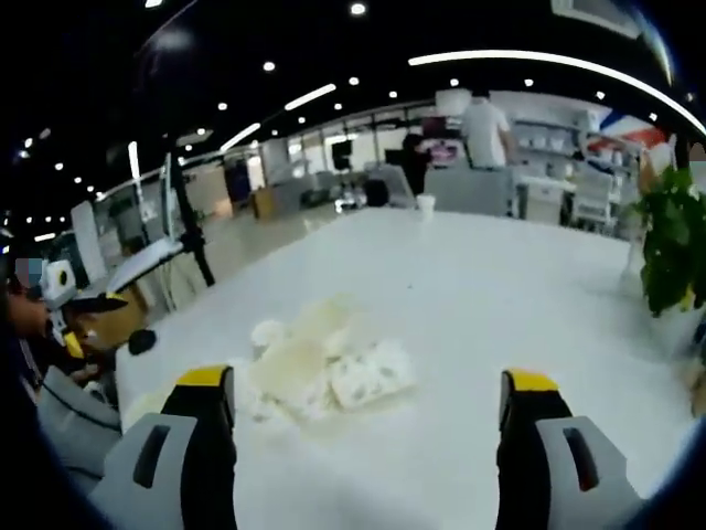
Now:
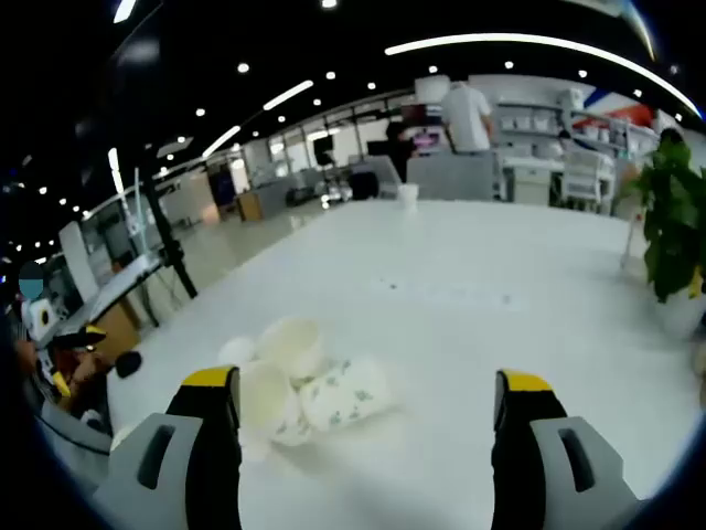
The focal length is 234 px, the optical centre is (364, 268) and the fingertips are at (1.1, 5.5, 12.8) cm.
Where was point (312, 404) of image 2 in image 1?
[339, 380]
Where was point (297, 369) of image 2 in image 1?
[327, 348]
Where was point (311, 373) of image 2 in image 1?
[339, 353]
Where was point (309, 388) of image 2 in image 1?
[338, 365]
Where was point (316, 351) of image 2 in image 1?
[339, 337]
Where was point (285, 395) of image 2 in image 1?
[317, 369]
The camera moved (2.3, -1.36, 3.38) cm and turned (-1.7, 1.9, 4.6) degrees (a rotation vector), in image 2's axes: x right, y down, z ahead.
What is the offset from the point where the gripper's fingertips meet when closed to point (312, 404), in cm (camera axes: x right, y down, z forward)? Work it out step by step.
Same point in image 1: (339, 380)
Lens distortion: too large to triangulate
Depth by eye ≈ 18.1 cm
Right of the camera ≈ -4.6 cm
Down from the camera ≈ 12.2 cm
From the fingertips = (right, down, depth) − fingertips = (-4.6, 12.2, 18.1) − (1.1, 5.5, 12.8) = (-5.7, 6.7, 5.3) cm
Is that point where the fingertips would close? no
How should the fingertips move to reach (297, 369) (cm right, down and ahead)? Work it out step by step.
Same point in image 1: (327, 348)
Lens distortion: too large to triangulate
Depth by eye ≈ 19.0 cm
Right of the camera ≈ -6.0 cm
Down from the camera ≈ 9.0 cm
From the fingertips = (right, down, depth) − fingertips = (-6.0, 9.0, 19.0) − (1.1, 5.5, 12.8) = (-7.1, 3.5, 6.2) cm
Is that point where the fingertips would close? no
